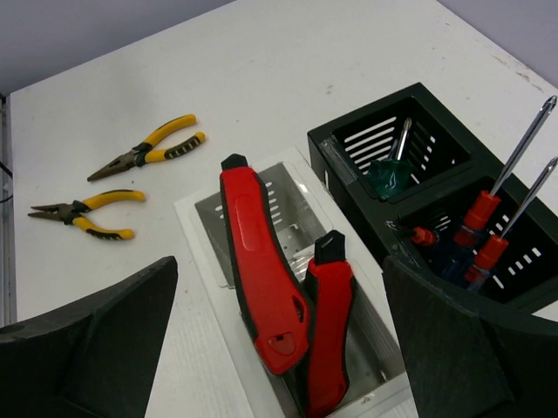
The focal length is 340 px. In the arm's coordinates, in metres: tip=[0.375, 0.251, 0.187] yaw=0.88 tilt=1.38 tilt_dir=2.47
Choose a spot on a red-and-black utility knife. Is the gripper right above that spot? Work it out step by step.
Red-and-black utility knife: at (275, 311)
Spot straight below the gripper: (291, 297)
Offset right in the image: about -0.008 m
Offset up in the image: about -0.007 m
Image right, in the arm's axes = (cos(yaw), sin(yaw)) = (cos(0.88), sin(0.88)) = (0.637, 0.771)
Image up, in the arm's axes = (-sin(yaw), cos(yaw)) = (-0.771, 0.637)
Move = offset right * image right + offset up * image up = -0.008 * (0.637, 0.771) + (-0.007) * (-0.771, 0.637) = (0.000, -0.011) m
Goal = tip + move = (0.375, 0.251) + (0.000, -0.011) = (0.375, 0.240) m
Length of the move = sqrt(0.000^2 + (-0.011)^2) = 0.011 m
Lined up (within 0.02 m)? 0.011 < 0.02, so yes
